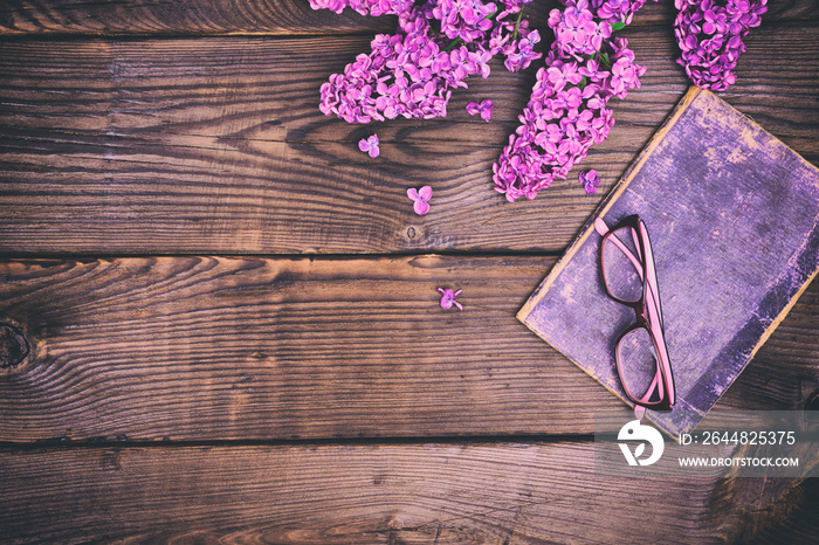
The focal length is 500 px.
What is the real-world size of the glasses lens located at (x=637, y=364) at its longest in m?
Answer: 0.051 m
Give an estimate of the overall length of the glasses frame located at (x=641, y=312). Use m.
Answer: 0.132 m
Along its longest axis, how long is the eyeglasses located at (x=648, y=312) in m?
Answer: 0.134 m
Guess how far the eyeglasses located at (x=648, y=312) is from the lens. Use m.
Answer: 0.343 m
